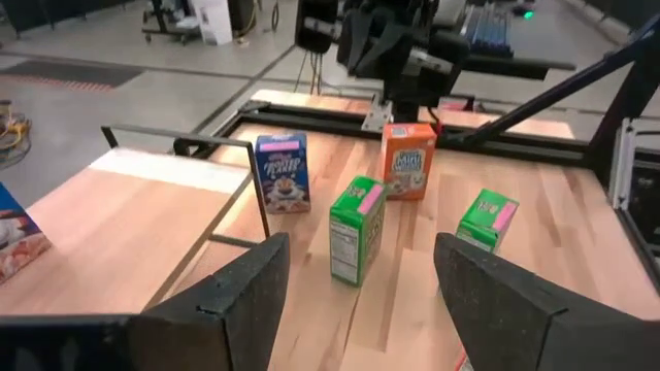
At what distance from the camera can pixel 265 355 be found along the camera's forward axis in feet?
0.271

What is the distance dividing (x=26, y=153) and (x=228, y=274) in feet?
9.427

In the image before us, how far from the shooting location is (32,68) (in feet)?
10.758

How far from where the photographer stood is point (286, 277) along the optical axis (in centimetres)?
10.2

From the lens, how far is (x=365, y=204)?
37.2 centimetres

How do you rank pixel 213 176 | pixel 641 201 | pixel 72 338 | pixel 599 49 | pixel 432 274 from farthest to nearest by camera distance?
pixel 599 49, pixel 641 201, pixel 432 274, pixel 213 176, pixel 72 338

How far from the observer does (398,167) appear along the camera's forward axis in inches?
20.24

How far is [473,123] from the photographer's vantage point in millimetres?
744

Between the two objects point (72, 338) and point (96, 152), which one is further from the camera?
point (96, 152)

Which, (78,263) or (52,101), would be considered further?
(52,101)

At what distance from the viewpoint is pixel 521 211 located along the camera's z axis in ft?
1.768

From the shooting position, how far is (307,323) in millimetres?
396

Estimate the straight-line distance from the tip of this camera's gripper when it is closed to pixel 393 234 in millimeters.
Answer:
405

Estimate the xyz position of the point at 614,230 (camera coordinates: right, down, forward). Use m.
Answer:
(0.430, 0.064, 0.506)

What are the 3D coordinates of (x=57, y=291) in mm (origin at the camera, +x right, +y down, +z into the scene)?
(-220, 82, 263)

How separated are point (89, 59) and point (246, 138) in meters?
3.858

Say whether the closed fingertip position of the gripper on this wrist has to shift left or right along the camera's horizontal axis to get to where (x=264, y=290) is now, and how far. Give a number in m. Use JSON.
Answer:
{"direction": "left", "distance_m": 0.026}

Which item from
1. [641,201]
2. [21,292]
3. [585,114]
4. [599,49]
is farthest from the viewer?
[599,49]

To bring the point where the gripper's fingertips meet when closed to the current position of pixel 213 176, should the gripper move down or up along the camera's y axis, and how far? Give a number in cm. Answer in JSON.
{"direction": "up", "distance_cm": 3.2}

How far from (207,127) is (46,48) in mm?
2889

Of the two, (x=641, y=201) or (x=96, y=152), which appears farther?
(x=96, y=152)

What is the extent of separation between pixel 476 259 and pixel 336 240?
315 millimetres

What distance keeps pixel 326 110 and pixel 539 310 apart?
0.746m

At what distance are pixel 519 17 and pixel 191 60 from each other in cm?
314.7

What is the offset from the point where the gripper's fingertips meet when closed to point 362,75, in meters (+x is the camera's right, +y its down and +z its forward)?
(0.018, -0.125, 0.204)

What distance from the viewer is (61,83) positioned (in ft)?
9.810

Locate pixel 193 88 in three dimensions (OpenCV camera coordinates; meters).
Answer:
(-1.225, -0.883, 2.919)
